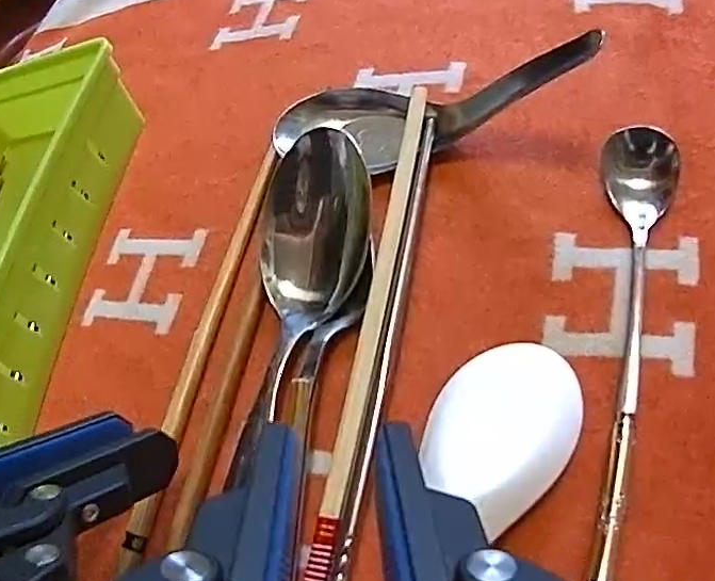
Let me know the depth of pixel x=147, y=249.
approximately 25 cm
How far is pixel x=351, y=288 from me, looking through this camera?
approximately 20 cm
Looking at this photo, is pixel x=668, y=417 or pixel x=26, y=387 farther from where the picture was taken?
pixel x=26, y=387
